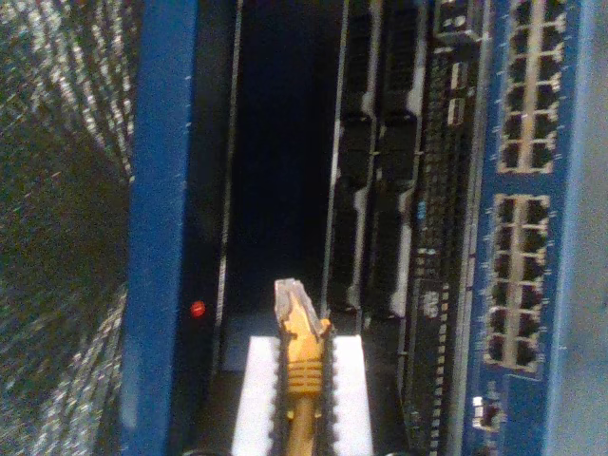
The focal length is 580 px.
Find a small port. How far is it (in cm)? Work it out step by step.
Location: (526, 355)
Edges: (525, 341), (525, 366)
Size in the image = 366 − 341 = 25 px
Physical size ≈ 1.3 cm
Depth = focal length × physical size / size in the image = 580 × 1.3 / 25 = 30.2 cm
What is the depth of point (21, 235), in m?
0.30
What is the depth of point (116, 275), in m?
0.35
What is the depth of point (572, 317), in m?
0.30
